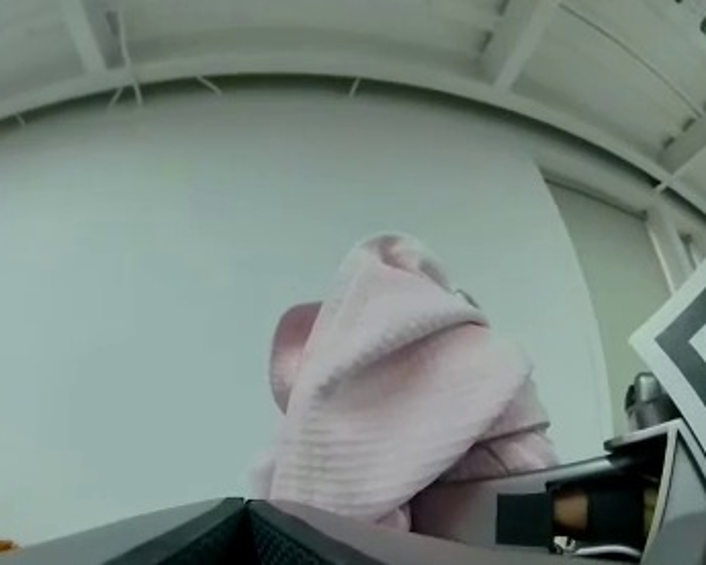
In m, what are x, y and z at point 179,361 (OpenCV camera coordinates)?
(-0.508, 0.226, 0.794)

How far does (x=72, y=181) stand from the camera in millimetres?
975

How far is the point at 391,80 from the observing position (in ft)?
5.098

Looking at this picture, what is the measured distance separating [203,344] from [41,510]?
75.0cm

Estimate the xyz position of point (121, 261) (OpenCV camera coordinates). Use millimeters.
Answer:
(-785, -112, 886)

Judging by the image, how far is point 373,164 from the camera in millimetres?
1412

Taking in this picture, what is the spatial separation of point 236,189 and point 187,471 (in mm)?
1031

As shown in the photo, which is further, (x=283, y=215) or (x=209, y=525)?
(x=283, y=215)

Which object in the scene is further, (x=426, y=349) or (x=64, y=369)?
(x=64, y=369)

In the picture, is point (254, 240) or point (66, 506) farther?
point (254, 240)

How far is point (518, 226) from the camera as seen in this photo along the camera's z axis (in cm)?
152.9

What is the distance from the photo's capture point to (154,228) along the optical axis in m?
0.982

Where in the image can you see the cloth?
(402, 402)

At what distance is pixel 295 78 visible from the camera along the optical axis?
1557 mm

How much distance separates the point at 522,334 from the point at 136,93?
205.3 centimetres

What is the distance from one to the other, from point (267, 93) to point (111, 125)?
0.779m

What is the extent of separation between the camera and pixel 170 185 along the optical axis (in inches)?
42.83

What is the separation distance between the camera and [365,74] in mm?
1495
